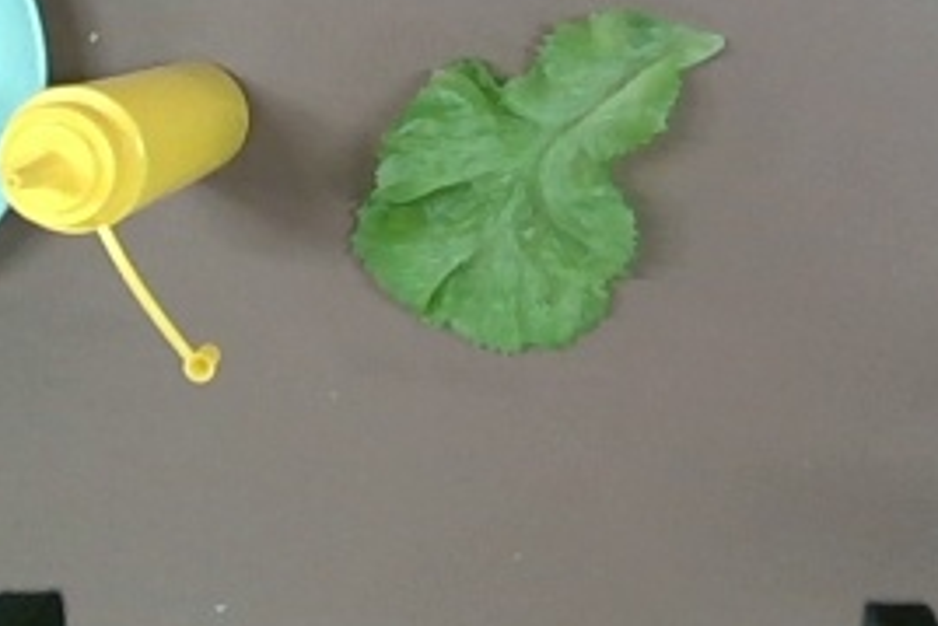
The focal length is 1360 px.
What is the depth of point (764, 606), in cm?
59.0
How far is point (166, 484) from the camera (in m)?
0.59
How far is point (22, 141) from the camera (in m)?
0.41
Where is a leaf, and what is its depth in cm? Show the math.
Location: (498, 236)
Opposite edges: (454, 330), (581, 23)
Apparent span = sqrt((581 - 454)^2 + (330 - 23)^2) = 332 px
Real span ≈ 13.9 cm
Distance = focal length * real span / apparent span = 1360 * 13.9 / 332 = 56.9 cm
